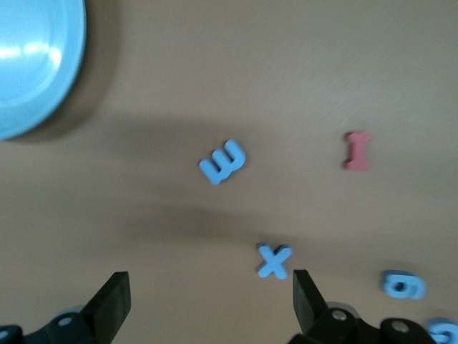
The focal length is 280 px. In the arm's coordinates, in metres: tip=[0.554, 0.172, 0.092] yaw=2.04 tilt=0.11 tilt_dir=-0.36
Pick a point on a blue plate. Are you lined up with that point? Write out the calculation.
Blue plate: at (41, 31)
Where the gripper would land: (225, 219)
Gap right in the image: about -0.146 m
Gap up in the image: about 0.161 m
Image right, in the arm's axes = (cos(yaw), sin(yaw)) = (cos(2.04), sin(2.04)) = (-0.452, 0.892)
Image up, in the arm's axes = (-sin(yaw), cos(yaw)) = (-0.892, -0.452)
Move = gap right * image right + gap up * image up = -0.146 * (-0.452, 0.892) + 0.161 * (-0.892, -0.452) = (-0.078, -0.203) m
Goal = tip + move = (0.554, 0.172) + (-0.078, -0.203) = (0.476, -0.031) m
Length of the move = sqrt((-0.078)^2 + (-0.203)^2) = 0.217 m
Lined up (within 0.02 m)? 0.217 >= 0.02, so no
